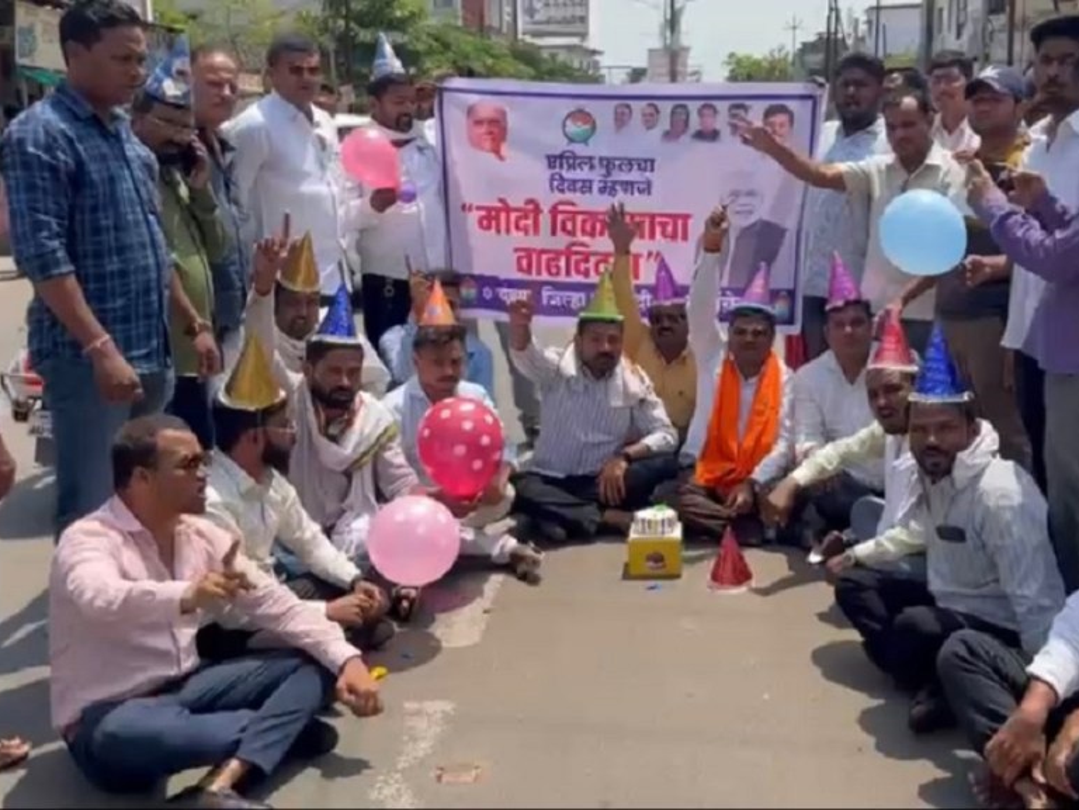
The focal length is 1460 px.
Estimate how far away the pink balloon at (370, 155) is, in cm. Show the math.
Opposite edges: (371, 128), (372, 190)
Physical size ≈ 29.5 cm
Size in pixels = √((372 − 371)² + (190 − 128)²) = 62 px
Distance = focal length × physical size / size in pixels = 1460 × 29.5 / 62 = 694.7 cm
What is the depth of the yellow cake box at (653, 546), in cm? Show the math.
Opposite edges: (654, 505), (654, 579)
Physical size ≈ 29.9 cm
Size in pixels = 579 − 505 = 74 px
Distance = focal length × physical size / size in pixels = 1460 × 29.9 / 74 = 589.9 cm
